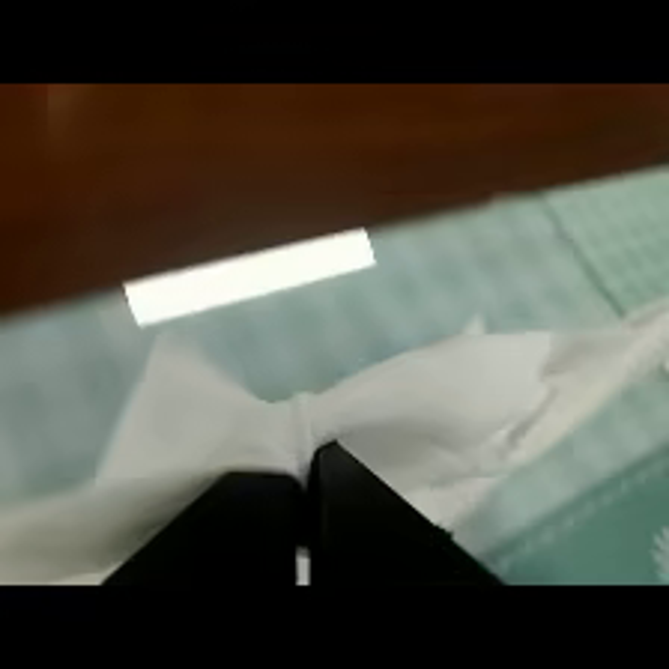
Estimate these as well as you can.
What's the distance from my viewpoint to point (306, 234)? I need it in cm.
It's 86.5 cm away.

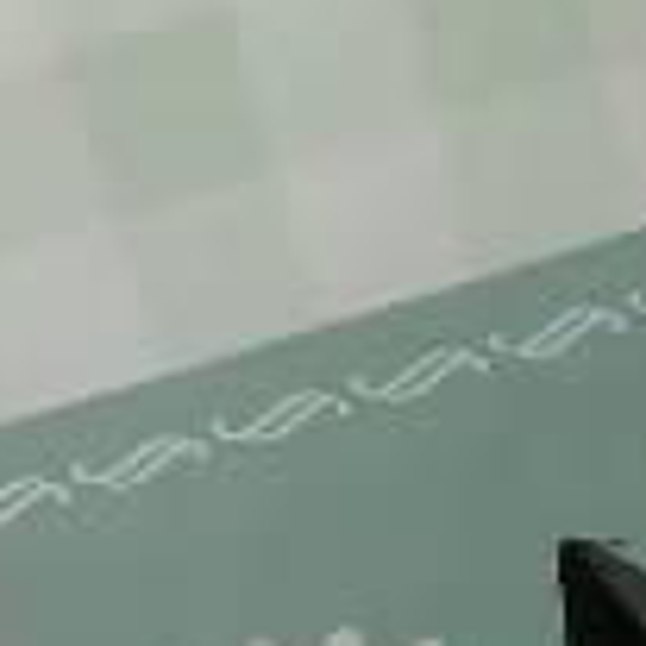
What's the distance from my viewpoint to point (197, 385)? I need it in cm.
It's 35.0 cm away.

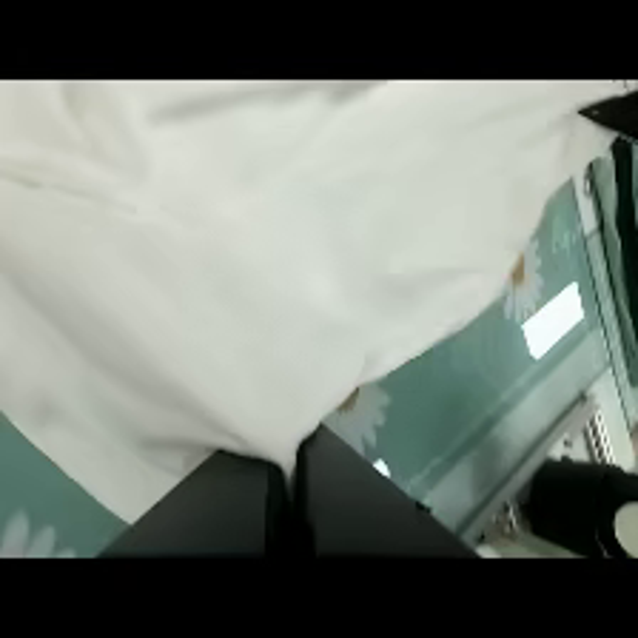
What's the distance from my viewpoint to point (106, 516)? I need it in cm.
It's 41.8 cm away.

